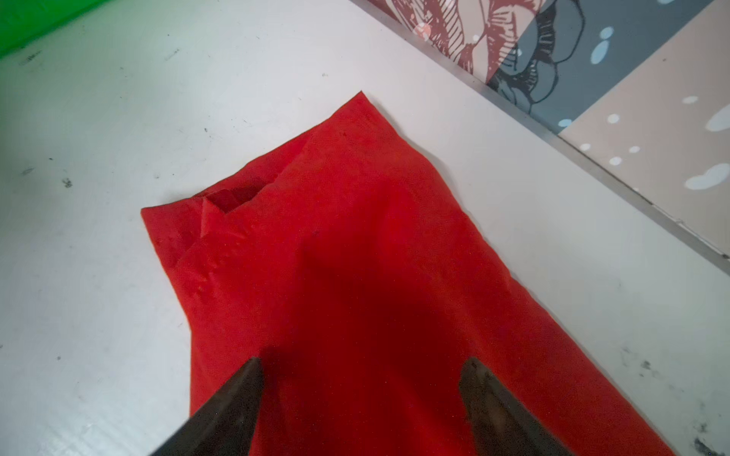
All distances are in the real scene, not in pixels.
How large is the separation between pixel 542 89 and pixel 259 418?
1.056ft

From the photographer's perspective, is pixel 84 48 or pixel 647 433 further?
pixel 84 48

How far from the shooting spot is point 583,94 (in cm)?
23.2

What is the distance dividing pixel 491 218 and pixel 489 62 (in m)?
0.158

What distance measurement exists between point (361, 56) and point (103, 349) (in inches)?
10.38

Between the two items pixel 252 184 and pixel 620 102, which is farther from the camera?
pixel 620 102

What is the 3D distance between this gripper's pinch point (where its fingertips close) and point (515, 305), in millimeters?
124

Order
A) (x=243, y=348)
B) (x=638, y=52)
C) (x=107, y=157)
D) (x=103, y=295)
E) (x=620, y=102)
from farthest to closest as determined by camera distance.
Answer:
1. (x=620, y=102)
2. (x=638, y=52)
3. (x=107, y=157)
4. (x=103, y=295)
5. (x=243, y=348)

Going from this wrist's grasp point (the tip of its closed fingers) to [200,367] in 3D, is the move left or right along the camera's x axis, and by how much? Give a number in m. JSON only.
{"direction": "left", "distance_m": 0.070}

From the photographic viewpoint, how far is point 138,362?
0.142 m

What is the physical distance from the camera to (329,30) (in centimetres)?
23.0

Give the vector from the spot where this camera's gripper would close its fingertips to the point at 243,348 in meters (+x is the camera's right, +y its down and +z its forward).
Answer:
(-0.050, -0.001, 0.015)

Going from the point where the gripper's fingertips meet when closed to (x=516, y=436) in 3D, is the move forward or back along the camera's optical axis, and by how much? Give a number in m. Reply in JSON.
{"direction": "back", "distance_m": 0.032}

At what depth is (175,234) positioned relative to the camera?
149 mm

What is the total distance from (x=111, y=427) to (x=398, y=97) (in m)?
0.273

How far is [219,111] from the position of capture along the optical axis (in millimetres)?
191

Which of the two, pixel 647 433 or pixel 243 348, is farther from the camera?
pixel 647 433

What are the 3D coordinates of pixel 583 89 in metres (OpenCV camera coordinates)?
(0.197, -0.113, 0.229)

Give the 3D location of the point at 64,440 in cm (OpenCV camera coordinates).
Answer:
(-15.1, 10.2, 12.8)

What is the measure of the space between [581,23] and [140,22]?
13.70 inches

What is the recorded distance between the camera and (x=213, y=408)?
6.8 centimetres

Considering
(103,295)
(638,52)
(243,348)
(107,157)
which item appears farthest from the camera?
(638,52)

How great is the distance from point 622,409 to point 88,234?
0.349 metres

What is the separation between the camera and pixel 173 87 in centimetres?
19.0

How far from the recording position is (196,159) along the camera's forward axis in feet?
0.585

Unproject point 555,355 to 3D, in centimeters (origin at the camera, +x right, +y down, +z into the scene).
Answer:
(12.3, 7.9, 16.4)

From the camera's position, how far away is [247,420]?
0.082 metres
